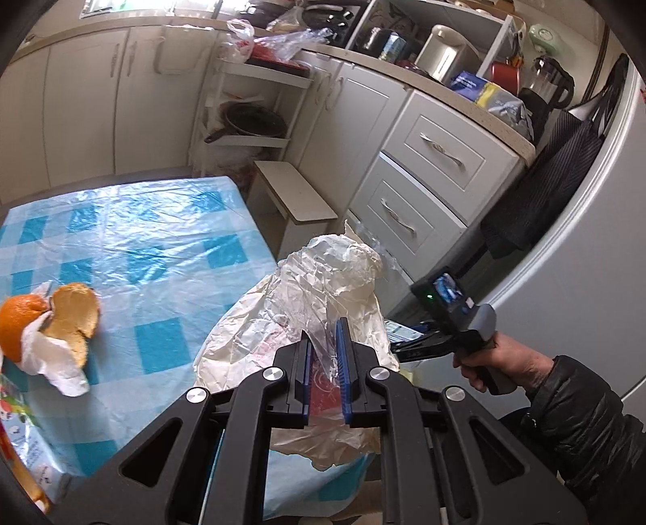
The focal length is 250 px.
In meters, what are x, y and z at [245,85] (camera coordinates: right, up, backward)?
(-0.326, 0.758, -0.835)

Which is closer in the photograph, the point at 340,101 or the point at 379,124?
the point at 379,124

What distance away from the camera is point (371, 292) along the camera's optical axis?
146mm

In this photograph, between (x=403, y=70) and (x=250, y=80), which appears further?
(x=250, y=80)

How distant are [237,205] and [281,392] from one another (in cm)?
37.4

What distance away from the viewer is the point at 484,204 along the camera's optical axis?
1.568 ft

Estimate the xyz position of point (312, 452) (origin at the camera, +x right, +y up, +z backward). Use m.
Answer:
(-0.004, -0.095, -0.098)

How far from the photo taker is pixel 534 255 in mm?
342

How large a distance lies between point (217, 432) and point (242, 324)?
0.067 meters

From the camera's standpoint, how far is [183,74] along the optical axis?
25.42 inches

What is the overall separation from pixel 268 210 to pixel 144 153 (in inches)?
25.74

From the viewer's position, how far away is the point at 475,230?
557 millimetres

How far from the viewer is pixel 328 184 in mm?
862

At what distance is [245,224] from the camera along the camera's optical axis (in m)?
0.375

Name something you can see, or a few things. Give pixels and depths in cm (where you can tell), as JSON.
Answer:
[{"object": "blue-checked tablecloth", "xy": [154, 250], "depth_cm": 27.5}, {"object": "white tissue", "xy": [57, 360]}, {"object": "printed carton", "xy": [24, 444]}]

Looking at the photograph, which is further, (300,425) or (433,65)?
(433,65)

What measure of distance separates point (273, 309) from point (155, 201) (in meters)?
0.335

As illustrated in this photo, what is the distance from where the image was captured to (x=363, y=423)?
6.5cm
